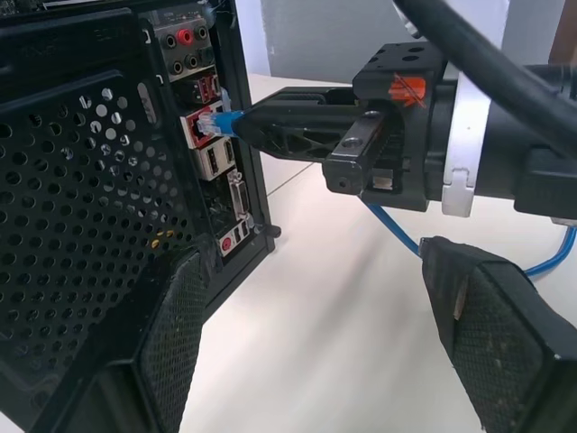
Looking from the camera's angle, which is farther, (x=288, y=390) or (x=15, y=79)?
(x=288, y=390)

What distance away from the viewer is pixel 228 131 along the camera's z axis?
0.186 m

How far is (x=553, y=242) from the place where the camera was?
261mm

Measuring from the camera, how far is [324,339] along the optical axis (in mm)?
221

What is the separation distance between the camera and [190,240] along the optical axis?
0.212 metres

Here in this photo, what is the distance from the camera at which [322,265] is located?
0.905ft

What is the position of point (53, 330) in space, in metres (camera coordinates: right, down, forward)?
(-0.101, 0.048, 0.151)

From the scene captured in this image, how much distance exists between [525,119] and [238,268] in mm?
221

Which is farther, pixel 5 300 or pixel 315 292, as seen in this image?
pixel 315 292

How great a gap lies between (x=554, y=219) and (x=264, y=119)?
119 mm

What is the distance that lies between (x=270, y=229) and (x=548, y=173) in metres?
0.198

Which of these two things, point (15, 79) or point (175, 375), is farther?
point (15, 79)

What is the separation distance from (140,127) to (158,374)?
133 mm

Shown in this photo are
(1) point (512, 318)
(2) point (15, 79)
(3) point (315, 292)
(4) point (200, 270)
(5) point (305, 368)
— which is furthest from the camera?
(3) point (315, 292)

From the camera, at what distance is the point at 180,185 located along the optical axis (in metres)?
0.194

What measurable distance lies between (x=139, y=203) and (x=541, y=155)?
0.543 ft

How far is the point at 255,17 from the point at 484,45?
0.731 meters

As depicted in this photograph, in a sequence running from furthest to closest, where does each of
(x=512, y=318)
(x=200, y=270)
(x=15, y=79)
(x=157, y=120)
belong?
1. (x=157, y=120)
2. (x=15, y=79)
3. (x=200, y=270)
4. (x=512, y=318)

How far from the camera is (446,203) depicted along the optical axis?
0.417ft

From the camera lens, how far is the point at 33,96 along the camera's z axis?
0.126 metres

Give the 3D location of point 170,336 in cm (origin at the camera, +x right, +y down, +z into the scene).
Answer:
(-2.3, 2.3, 6.9)

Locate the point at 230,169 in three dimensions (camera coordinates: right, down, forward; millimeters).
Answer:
(-38, -33, 233)

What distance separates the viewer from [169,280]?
0.073m
